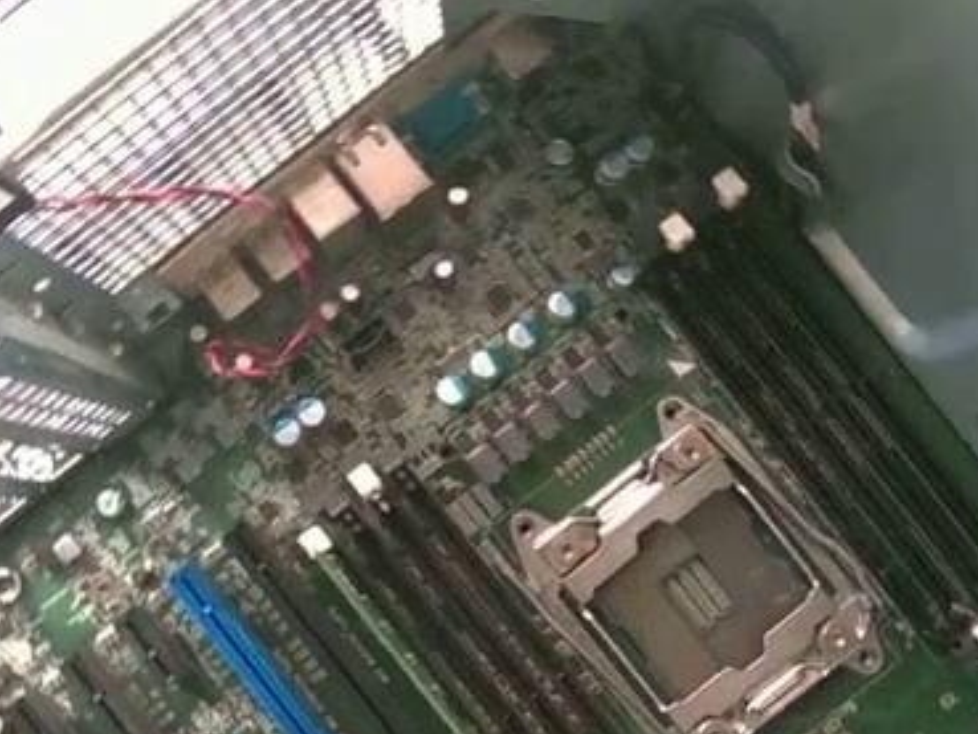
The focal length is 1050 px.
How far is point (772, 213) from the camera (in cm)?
31.4
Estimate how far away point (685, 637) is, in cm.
31.2
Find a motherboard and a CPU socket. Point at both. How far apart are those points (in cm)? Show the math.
Motherboard: at (584, 597), depth ≈ 30.6 cm
CPU socket: at (695, 581), depth ≈ 31.3 cm
Offset across the image ≈ 3.4 cm
Depth offset = 31.3 - 30.6 = 0.7 cm
Distance = sqrt(offset across the image^2 + depth offset^2) = sqrt(3.4^2 + 0.7^2) = 3.5 cm
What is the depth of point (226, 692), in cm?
31.4
